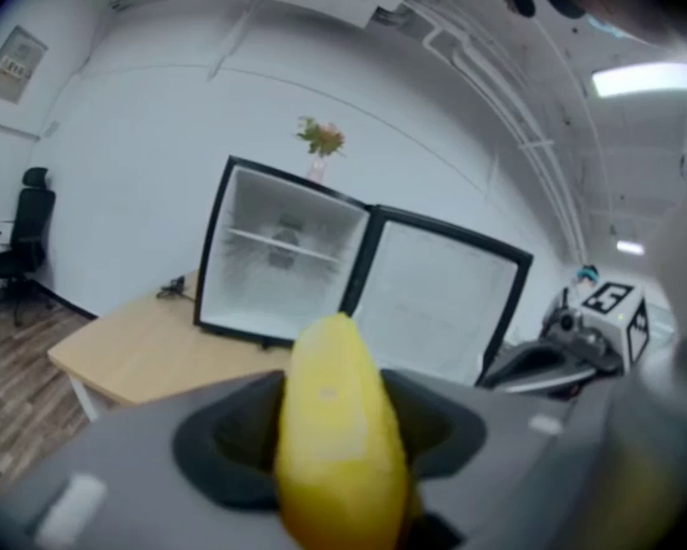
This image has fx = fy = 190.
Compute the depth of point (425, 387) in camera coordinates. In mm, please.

Approx. 80 mm

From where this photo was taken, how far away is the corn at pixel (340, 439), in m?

Approx. 0.072 m

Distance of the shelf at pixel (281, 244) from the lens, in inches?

Approx. 19.3 in

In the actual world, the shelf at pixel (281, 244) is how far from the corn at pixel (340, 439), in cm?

Approx. 47.9 cm

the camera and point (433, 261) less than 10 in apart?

No

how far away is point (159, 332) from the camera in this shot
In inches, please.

Approx. 13.8 in

